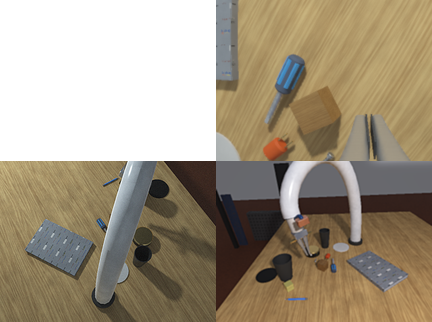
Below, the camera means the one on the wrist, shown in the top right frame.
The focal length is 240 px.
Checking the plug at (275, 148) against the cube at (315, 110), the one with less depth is the cube.
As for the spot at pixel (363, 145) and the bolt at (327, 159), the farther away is the bolt at (327, 159).
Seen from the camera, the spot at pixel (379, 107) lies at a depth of 28.4 cm.
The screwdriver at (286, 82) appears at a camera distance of 29.4 cm.
